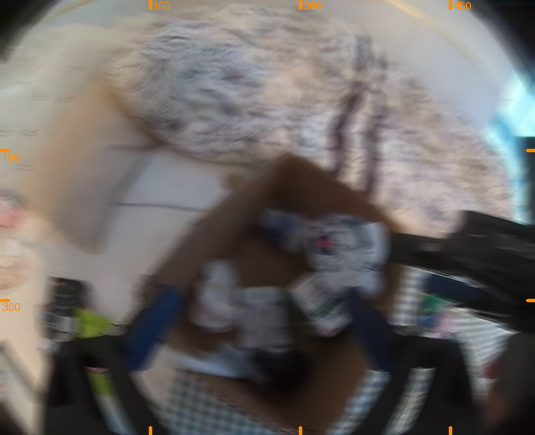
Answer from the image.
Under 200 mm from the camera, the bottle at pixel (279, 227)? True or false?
False
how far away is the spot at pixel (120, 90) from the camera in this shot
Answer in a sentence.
The depth is 290 mm.
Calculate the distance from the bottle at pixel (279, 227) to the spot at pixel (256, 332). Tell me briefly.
~161 mm
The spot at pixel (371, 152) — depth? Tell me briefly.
About 343 mm from the camera.
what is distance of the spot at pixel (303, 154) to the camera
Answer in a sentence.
It's roughly 320 mm from the lens.
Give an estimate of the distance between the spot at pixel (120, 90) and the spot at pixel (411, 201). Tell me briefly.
Estimated: 658 mm.
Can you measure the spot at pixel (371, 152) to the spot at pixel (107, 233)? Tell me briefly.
Estimated: 531 mm.
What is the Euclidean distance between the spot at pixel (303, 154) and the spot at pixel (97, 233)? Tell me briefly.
roughly 400 mm
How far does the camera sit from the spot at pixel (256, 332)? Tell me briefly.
About 265 mm.
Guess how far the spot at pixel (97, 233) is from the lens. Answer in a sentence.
I'd estimate 292 mm.
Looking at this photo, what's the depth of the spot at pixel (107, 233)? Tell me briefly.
Approximately 303 mm.
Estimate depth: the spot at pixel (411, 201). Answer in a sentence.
The camera is 332 mm from the spot at pixel (411, 201).
